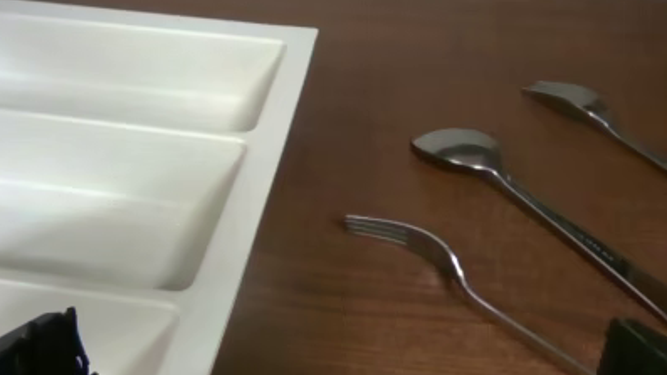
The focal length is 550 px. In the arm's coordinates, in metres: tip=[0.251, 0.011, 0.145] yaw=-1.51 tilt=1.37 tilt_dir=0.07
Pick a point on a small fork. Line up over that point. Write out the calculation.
Small fork: at (420, 242)
Spot straight below the gripper: below the picture
Gap right in the picture ≈ 0.043 m
Gap up in the picture ≈ 0.158 m
Picture right, in the arm's axes = (cos(yaw), sin(yaw)) = (cos(-1.51), sin(-1.51)) = (0.061, -0.998)
Picture up, in the arm's axes = (-sin(yaw), cos(yaw)) = (0.998, 0.061)
Move = gap right × picture right + gap up × picture up = 0.043 × (0.061, -0.998) + 0.158 × (0.998, 0.061) = (0.160, -0.033) m
Goal = tip + move = (0.251, 0.011) + (0.160, -0.033) = (0.411, -0.022) m
Length of the move = √(0.160² + (-0.033)²) = 0.163 m
Lined up already (within 0.02 m)? 0.163 ≥ 0.02, so no
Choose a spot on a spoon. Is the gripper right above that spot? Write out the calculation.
Spoon: at (462, 150)
Spot straight below the gripper: below the picture
Gap right in the picture ≈ 0.077 m
Gap up in the picture ≈ 0.226 m
Picture right, in the arm's axes = (cos(yaw), sin(yaw)) = (cos(-1.51), sin(-1.51)) = (0.061, -0.998)
Picture up, in the arm's axes = (-sin(yaw), cos(yaw)) = (0.998, 0.061)
Move = gap right × picture right + gap up × picture up = 0.077 × (0.061, -0.998) + 0.226 × (0.998, 0.061) = (0.230, -0.063) m
Goal = tip + move = (0.251, 0.011) + (0.230, -0.063) = (0.481, -0.052) m
Length of the move = √(0.230² + (-0.063)²) = 0.238 m
Lined up (within 0.02 m)? 0.238 ≥ 0.02, so no
